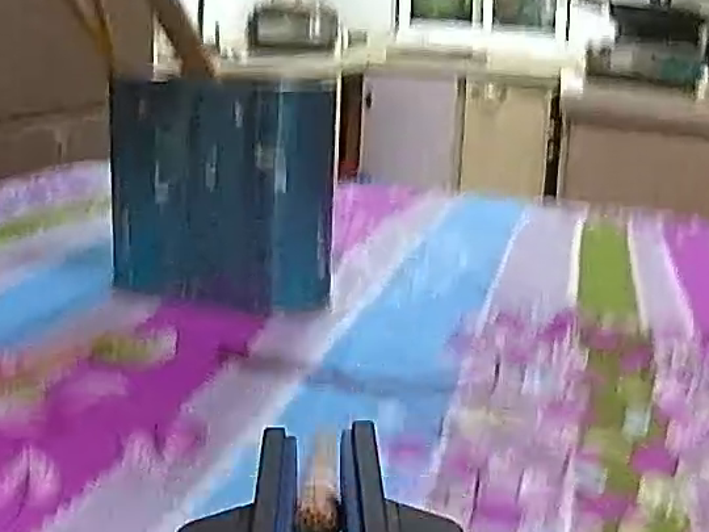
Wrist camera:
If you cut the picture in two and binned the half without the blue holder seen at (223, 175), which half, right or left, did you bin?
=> right
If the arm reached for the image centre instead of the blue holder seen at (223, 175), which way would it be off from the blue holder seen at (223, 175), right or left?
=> right
